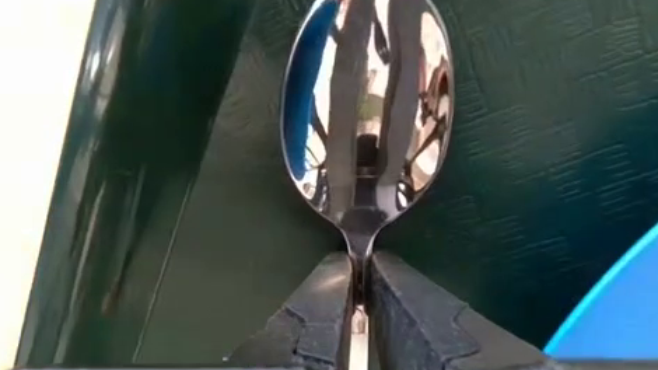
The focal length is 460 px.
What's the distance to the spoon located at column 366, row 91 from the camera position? 9.7 centimetres
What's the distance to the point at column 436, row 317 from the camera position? 7.1 centimetres
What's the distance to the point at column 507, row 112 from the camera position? 10.2 centimetres
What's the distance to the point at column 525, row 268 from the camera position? 11.2 centimetres
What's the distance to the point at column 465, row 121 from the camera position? 10.3 centimetres
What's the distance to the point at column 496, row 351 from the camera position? 6.1 centimetres
